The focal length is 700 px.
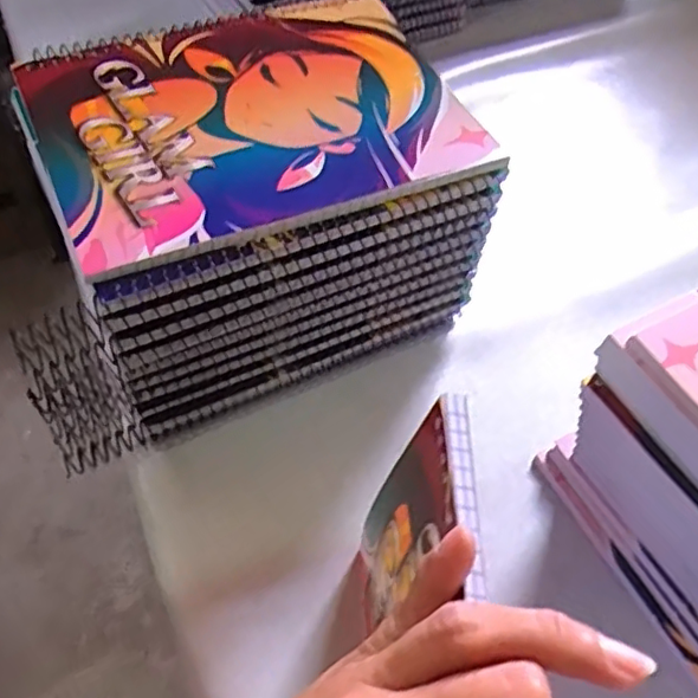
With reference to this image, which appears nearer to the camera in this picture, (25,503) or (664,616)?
(664,616)

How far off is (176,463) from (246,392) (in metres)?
0.05

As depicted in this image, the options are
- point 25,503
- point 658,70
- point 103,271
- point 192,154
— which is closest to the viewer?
point 103,271

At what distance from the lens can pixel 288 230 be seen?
0.29 m

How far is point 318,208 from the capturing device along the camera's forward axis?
0.30 meters

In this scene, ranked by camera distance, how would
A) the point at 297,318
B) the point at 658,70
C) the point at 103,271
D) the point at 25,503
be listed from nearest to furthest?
the point at 103,271 < the point at 297,318 < the point at 658,70 < the point at 25,503

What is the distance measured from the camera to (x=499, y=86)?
0.54m

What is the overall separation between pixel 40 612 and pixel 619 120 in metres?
1.04

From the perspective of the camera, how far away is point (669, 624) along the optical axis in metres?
0.33

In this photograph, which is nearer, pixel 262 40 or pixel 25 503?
pixel 262 40

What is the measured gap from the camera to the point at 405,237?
32.9 centimetres

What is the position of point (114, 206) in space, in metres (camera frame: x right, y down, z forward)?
(-0.097, -0.059, 0.284)

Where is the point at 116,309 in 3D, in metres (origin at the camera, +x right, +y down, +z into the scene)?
(-0.092, -0.016, 0.273)

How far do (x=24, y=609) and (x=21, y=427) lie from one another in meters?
0.35

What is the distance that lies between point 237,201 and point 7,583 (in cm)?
100.9

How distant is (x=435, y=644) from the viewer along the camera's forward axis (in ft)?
0.58

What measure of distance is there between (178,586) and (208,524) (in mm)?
33

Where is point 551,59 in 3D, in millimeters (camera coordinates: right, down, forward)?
(173, -247, 592)

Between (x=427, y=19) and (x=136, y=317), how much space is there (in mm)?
424

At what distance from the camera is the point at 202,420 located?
0.37 meters

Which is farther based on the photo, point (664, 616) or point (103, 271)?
point (664, 616)

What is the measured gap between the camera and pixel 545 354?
16.72 inches

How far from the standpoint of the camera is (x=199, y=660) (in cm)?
31.0
